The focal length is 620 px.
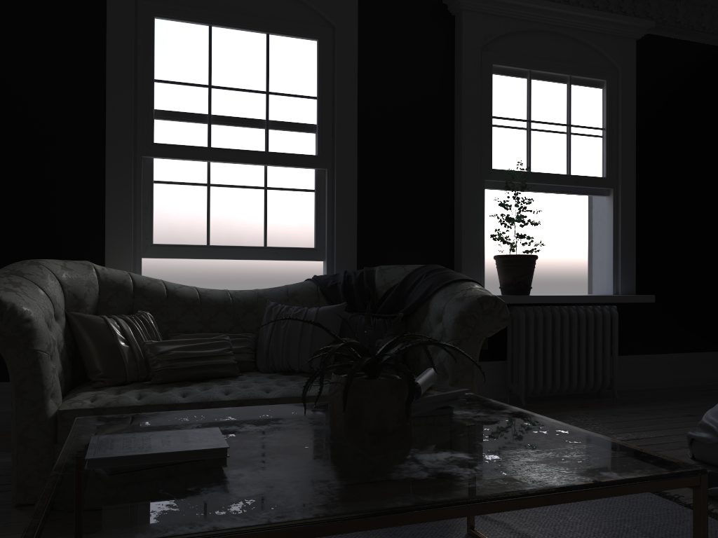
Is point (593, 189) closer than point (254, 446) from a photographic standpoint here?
No

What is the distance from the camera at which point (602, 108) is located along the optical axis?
5.78 meters

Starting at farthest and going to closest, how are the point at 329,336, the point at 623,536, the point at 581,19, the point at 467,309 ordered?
the point at 581,19, the point at 329,336, the point at 467,309, the point at 623,536

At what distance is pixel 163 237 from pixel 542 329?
3106mm

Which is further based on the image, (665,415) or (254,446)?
(665,415)

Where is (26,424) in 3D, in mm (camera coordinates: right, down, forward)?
(-1476, 635, 2764)

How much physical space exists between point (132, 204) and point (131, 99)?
73 centimetres

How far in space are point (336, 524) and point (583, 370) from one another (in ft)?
15.2

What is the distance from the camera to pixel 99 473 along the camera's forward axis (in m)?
1.40

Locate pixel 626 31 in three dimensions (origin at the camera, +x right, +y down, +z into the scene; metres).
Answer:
(2.47, -2.31, 5.75)

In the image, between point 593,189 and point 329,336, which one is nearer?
point 329,336

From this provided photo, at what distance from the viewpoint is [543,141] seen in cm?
556

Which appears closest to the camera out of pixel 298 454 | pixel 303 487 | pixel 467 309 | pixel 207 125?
pixel 303 487

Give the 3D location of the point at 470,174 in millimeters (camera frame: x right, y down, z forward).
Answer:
(944, -901, 5246)

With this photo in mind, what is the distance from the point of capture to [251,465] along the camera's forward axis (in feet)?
4.82

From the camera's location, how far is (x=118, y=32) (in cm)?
432

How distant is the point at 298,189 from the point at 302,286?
0.93 metres

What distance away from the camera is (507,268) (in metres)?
5.24

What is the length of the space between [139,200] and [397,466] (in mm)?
3500

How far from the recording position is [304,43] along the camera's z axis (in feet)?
15.8

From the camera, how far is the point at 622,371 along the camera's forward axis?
19.4 feet

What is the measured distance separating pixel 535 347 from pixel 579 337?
0.43 m

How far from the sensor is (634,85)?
5.83m
